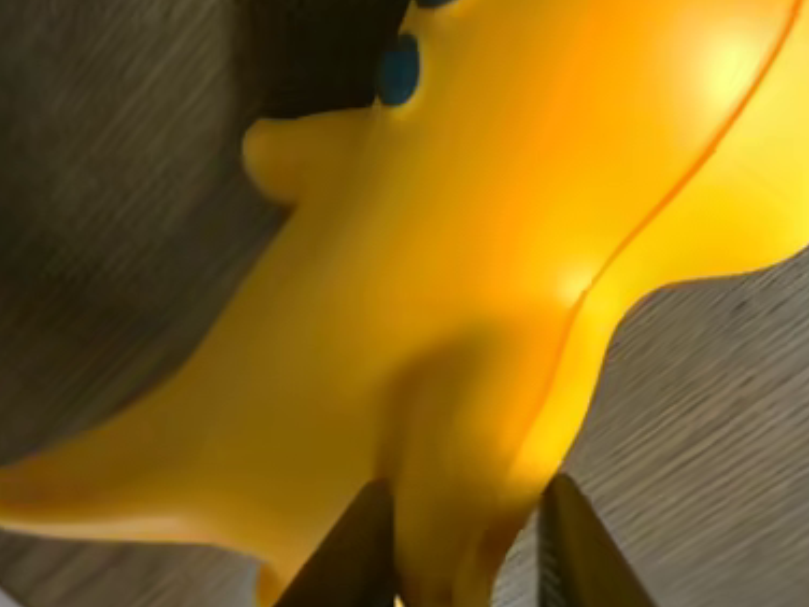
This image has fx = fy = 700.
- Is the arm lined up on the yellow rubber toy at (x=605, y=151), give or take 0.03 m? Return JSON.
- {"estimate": false}
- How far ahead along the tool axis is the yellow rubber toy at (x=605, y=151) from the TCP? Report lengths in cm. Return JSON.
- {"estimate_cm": 1.6}
